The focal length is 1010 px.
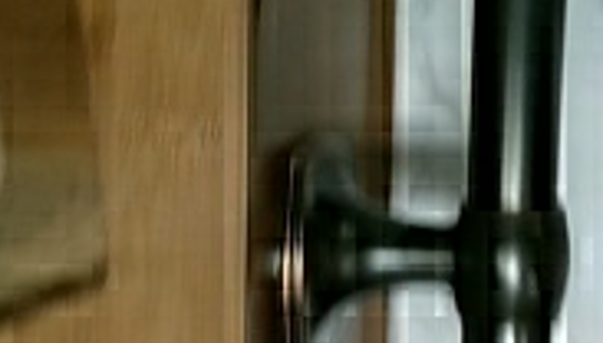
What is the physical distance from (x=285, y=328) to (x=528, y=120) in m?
0.071

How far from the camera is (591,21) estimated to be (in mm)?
295

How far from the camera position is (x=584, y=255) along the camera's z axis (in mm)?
302

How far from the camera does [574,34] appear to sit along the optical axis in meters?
0.297

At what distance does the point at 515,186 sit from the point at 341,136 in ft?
0.180

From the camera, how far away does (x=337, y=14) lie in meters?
0.254

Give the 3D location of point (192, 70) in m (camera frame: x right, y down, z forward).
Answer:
(-0.021, -0.019, 0.199)

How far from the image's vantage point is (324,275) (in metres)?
0.228

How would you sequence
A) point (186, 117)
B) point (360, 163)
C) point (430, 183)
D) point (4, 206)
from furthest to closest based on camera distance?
point (430, 183)
point (360, 163)
point (186, 117)
point (4, 206)

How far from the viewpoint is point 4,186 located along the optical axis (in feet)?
0.589

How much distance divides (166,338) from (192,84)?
0.051m

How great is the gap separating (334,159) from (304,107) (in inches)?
0.61

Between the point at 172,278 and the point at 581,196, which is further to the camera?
the point at 581,196

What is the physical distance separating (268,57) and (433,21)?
114 millimetres

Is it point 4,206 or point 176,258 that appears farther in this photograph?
point 176,258

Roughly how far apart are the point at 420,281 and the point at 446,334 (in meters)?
0.086

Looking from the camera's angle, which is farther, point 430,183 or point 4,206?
point 430,183

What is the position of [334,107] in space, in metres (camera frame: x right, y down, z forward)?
(0.008, -0.016, 0.258)

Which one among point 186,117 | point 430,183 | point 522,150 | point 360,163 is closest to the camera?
point 186,117

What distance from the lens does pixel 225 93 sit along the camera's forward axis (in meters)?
0.198

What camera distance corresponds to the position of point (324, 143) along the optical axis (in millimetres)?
244

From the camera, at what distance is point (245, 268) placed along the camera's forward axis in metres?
0.201

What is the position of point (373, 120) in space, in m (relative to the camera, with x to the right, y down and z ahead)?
(0.021, -0.015, 0.296)
